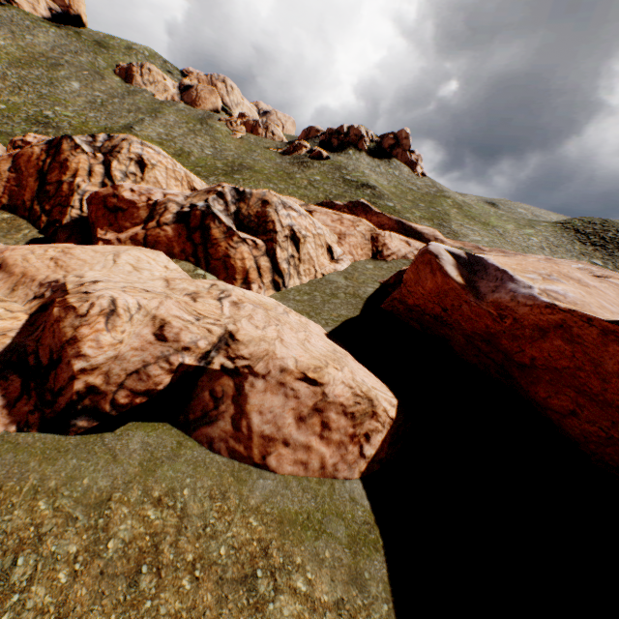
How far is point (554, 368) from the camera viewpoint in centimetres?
1266

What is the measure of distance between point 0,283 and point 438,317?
23.1 m

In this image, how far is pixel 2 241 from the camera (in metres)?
21.2

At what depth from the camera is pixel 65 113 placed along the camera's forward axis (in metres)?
51.7

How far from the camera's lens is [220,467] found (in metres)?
10.8

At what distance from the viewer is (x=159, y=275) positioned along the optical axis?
17391 millimetres

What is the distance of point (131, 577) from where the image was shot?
7.94m

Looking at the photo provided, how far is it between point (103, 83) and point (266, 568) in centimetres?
9121

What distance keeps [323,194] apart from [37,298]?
133 feet

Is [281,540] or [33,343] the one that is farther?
[33,343]

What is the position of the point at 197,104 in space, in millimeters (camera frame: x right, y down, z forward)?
(-26551, -48620, 73562)

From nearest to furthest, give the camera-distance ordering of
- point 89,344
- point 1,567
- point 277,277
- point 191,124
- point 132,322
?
point 1,567 → point 89,344 → point 132,322 → point 277,277 → point 191,124

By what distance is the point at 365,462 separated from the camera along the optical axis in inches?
446

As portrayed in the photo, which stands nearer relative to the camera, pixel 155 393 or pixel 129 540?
pixel 129 540

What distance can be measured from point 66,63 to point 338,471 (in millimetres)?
96828

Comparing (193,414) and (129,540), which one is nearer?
(129,540)

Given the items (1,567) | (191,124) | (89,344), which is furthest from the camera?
(191,124)

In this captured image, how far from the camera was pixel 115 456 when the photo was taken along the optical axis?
10312 millimetres

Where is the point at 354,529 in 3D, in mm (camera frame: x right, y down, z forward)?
(1404, 6871, 9664)

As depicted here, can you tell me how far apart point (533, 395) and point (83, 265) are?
75.4 ft

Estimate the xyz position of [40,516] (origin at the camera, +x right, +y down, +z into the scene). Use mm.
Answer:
(-7493, 5771, 8609)

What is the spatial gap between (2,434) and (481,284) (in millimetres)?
20036

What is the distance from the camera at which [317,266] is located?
83.9ft
